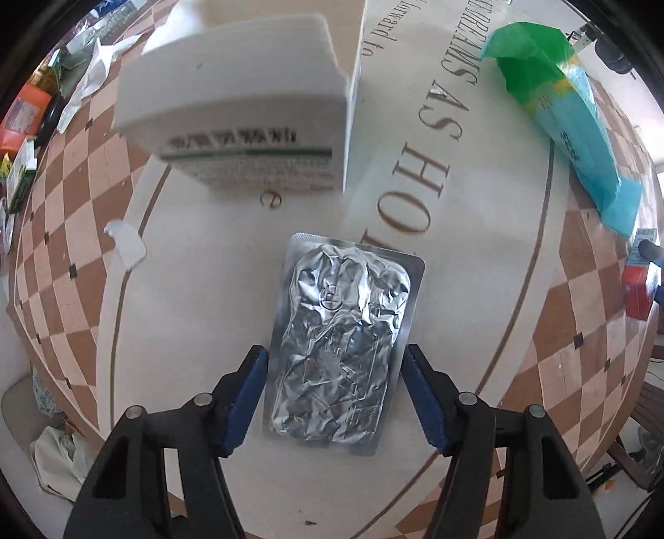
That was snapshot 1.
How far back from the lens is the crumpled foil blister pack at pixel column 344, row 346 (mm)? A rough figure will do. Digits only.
98
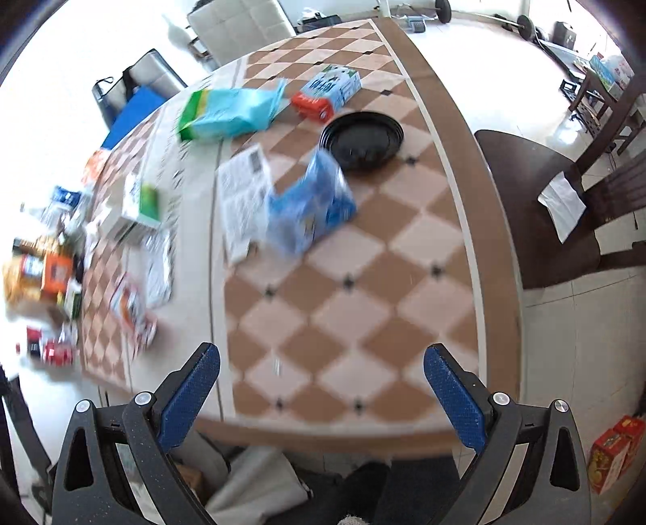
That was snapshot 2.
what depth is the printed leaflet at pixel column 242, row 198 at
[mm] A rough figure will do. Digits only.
278
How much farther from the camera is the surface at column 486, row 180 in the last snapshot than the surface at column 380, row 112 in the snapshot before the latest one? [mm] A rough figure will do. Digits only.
105
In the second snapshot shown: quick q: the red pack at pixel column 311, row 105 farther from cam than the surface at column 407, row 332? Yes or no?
Yes
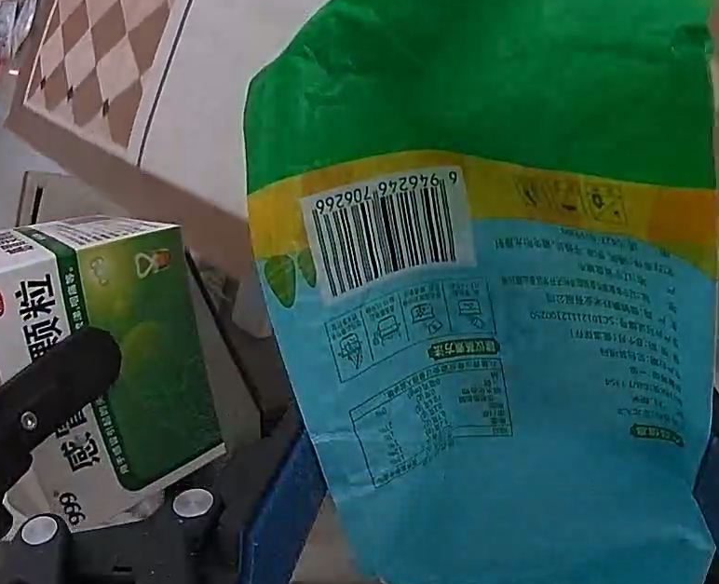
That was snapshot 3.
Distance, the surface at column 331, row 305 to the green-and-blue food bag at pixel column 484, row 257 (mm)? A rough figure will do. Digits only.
24
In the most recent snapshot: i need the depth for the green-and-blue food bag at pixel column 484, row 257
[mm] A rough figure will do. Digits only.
82
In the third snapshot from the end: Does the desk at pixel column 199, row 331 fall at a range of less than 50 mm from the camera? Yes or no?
No
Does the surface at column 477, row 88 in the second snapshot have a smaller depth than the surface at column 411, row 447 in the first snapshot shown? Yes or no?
No
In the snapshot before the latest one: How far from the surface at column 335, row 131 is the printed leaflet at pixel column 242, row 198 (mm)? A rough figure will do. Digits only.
136
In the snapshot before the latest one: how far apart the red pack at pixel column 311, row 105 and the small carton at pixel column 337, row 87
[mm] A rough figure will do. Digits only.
44
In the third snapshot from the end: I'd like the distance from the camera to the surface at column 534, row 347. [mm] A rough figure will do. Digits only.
105
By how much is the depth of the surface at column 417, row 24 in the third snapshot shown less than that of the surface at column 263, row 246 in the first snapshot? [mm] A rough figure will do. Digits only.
29
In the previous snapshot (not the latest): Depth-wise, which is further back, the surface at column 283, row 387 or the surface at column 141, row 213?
surface at column 141, row 213
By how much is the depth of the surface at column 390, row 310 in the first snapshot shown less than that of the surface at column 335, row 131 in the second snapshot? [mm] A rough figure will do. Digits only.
156
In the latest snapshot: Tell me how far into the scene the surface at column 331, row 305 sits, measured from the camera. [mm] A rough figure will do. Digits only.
88
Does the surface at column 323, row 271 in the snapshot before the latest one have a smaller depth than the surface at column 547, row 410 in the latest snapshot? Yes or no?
No
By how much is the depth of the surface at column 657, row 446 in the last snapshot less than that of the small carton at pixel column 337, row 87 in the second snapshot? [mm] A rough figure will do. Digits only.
162
